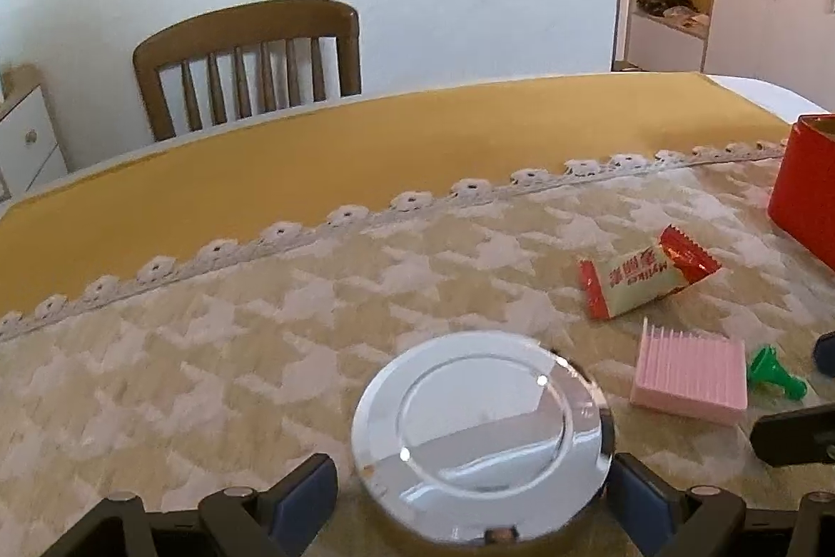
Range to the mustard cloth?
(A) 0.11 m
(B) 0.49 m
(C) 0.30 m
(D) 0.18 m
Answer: (C)
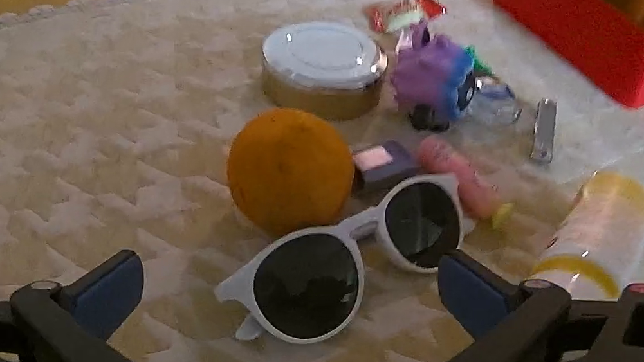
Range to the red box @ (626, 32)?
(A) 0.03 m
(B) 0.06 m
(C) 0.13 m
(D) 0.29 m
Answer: (D)
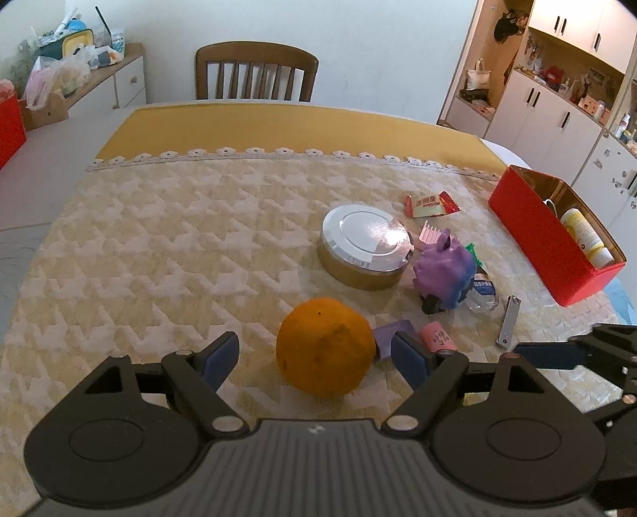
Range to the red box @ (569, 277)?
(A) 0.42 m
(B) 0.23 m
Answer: (B)
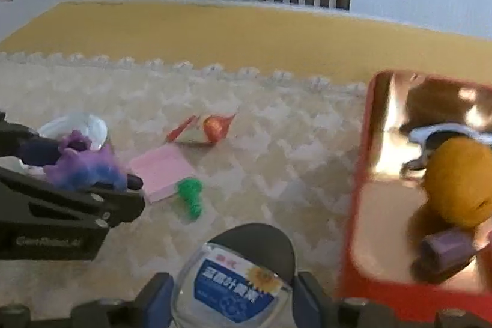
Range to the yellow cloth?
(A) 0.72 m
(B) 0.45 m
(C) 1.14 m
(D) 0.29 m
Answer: (B)
